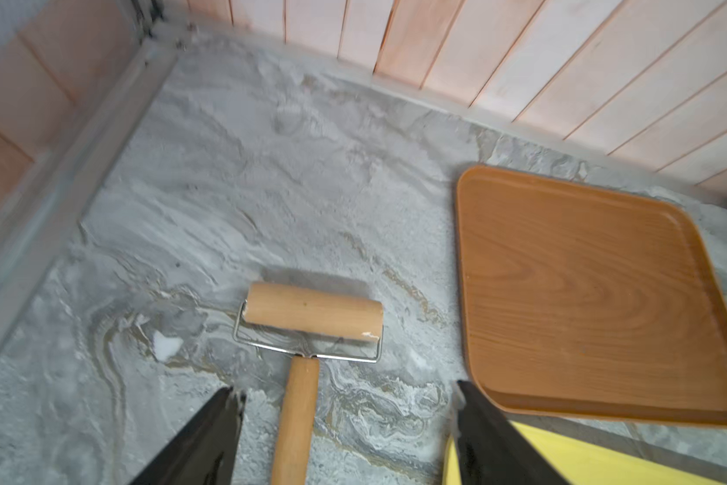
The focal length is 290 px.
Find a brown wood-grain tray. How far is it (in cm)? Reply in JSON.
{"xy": [590, 293], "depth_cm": 30.0}
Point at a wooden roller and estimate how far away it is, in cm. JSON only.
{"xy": [314, 310], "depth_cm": 22.5}
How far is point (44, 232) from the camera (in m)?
0.24
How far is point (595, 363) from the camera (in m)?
0.27
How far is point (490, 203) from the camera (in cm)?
31.8
